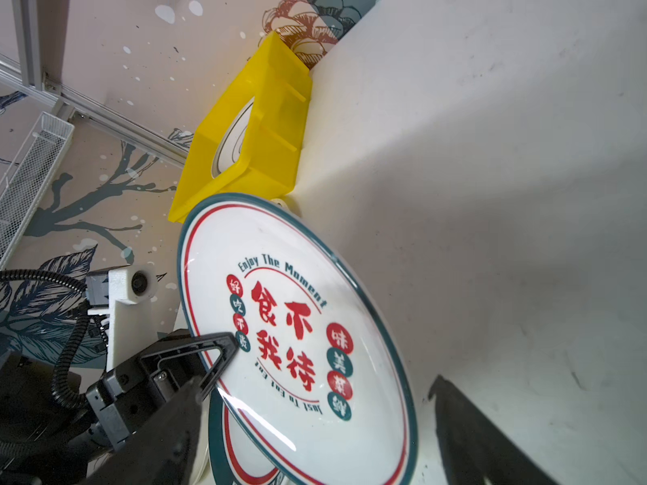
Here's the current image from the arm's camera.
distance camera point (243, 260)
Roughly 0.178 meters
Which is the more faraway one, point (272, 356) or point (94, 464)?
Point (94, 464)
Compute the norm of the vector from point (184, 255) to point (356, 73).
Roughly 0.346 meters
What's the range from the camera to point (483, 96)?
Roughly 0.238 meters
Between point (243, 260) and point (483, 96), what's the distance?
Roughly 0.239 meters
What's the range from the camera to point (356, 73)?
Roughly 0.397 meters
how far point (272, 356) from point (336, 140)
Roughly 0.286 meters
